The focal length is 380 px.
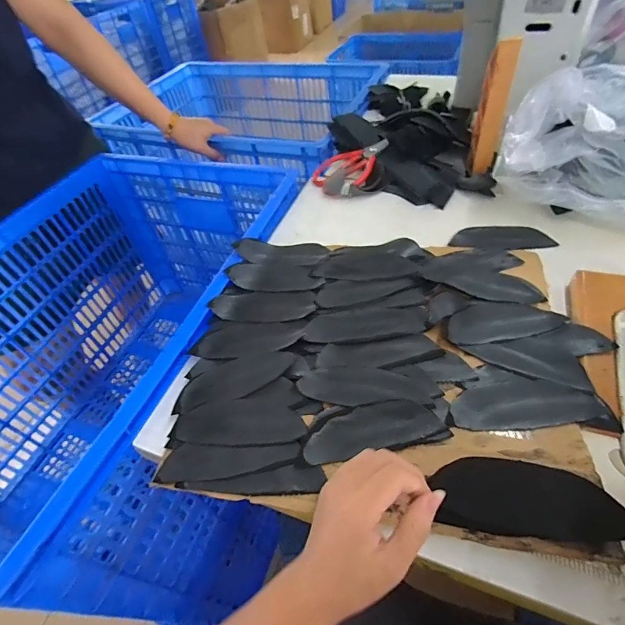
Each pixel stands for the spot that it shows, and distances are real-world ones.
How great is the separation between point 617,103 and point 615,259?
0.683 feet

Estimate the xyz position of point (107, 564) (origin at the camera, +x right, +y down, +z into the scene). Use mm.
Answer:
(-225, 276, 418)

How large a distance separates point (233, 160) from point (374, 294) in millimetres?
527

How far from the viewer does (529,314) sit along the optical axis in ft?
1.428

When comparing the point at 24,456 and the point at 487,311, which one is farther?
the point at 24,456

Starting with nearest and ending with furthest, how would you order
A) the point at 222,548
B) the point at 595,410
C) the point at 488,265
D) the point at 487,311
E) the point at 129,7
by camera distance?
the point at 595,410 → the point at 487,311 → the point at 488,265 → the point at 222,548 → the point at 129,7

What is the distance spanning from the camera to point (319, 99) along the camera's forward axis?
1115mm

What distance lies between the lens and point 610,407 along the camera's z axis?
35.9cm

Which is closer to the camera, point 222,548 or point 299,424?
point 299,424

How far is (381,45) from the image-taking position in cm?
180.2

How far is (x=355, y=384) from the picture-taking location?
0.403m

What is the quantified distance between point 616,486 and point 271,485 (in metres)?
0.295

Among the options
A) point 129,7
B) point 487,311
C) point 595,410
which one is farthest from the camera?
point 129,7

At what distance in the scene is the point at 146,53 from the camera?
2.248 meters

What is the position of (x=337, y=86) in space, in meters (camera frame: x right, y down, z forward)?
(0.070, -0.627, 1.058)

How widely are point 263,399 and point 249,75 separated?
1.117 m

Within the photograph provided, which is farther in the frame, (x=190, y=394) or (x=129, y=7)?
(x=129, y=7)

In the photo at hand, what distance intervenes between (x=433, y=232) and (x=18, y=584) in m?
0.599

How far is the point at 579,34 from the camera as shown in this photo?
0.648 meters

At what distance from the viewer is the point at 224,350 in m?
0.447

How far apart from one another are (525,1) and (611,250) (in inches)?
18.62

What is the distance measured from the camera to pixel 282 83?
1135 millimetres

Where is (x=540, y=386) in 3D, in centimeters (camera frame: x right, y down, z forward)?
(22.9, 7.4, 38.2)
